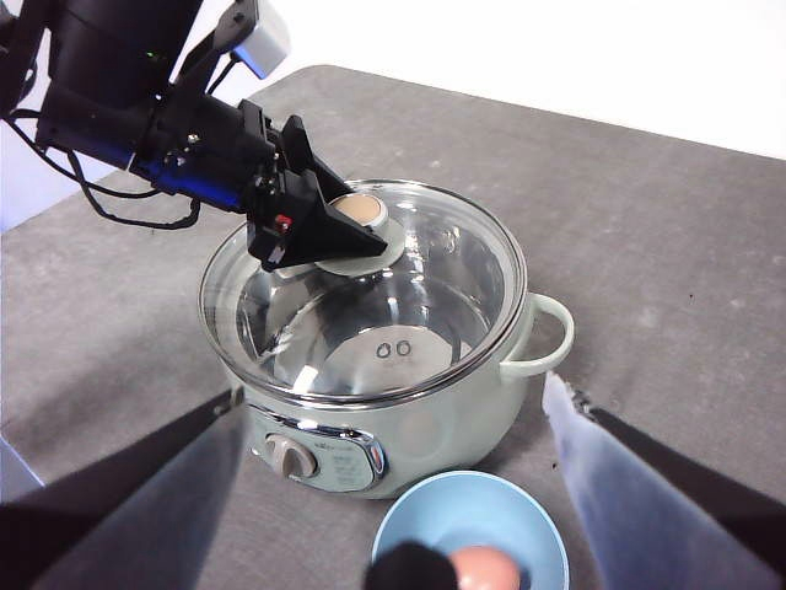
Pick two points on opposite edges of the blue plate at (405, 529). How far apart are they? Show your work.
Actual span ≈ 11.2 cm
Edges: (389, 510), (561, 541)
Apparent span = √((561 - 389)² + (541 - 510)²) = 175 px
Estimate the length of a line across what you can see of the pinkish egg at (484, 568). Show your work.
Actual span ≈ 4.1 cm
Edges: (455, 568), (518, 568)
Apparent span = 518 - 455 = 63 px
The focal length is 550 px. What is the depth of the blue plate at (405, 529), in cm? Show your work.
Depth = focal length · actual span / apparent span = 550 · 11.2 / 175 = 35.2 cm
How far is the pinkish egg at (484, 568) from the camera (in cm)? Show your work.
Depth = focal length · actual span / apparent span = 550 · 4.1 / 63 = 35.8 cm
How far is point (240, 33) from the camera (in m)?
0.29
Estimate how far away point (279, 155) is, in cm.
36.1
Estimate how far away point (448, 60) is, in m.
0.91
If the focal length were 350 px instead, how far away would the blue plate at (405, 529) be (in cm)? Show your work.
Depth = focal length · actual span / apparent span = 350 · 11.2 / 175 = 22.4 cm
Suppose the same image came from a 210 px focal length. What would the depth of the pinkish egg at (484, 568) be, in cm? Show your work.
Depth = focal length · actual span / apparent span = 210 · 4.1 / 63 = 13.7 cm
